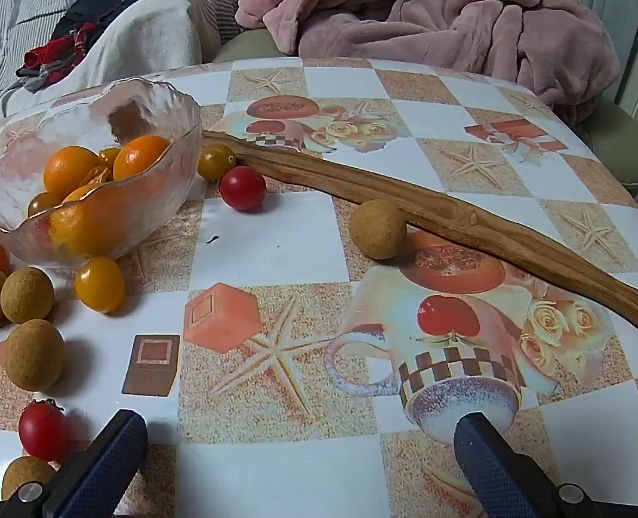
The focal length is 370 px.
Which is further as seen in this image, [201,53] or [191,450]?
[201,53]

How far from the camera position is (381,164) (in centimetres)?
21.3

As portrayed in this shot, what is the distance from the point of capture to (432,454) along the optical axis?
0.101m

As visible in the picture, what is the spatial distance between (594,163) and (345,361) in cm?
29.4

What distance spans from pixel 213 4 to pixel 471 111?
65.4 centimetres

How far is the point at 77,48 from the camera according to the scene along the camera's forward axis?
2.175 feet

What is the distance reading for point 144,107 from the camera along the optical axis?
0.192 meters

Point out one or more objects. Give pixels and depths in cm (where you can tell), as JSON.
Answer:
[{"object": "long wooden stick", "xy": [474, 224], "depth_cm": 16.5}, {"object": "glass bowl", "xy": [15, 170]}]

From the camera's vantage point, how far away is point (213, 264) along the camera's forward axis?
0.153 m

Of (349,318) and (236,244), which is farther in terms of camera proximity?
(236,244)

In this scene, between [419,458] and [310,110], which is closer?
[419,458]

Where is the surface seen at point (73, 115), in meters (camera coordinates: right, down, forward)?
(-0.146, -0.094, 0.176)

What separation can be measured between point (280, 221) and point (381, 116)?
5.42 inches

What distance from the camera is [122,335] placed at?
12.6cm

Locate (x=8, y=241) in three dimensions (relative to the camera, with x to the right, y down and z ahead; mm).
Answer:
(-126, -12, 111)

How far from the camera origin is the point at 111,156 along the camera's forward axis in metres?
0.180

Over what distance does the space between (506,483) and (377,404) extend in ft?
0.173

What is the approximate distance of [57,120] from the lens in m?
0.170
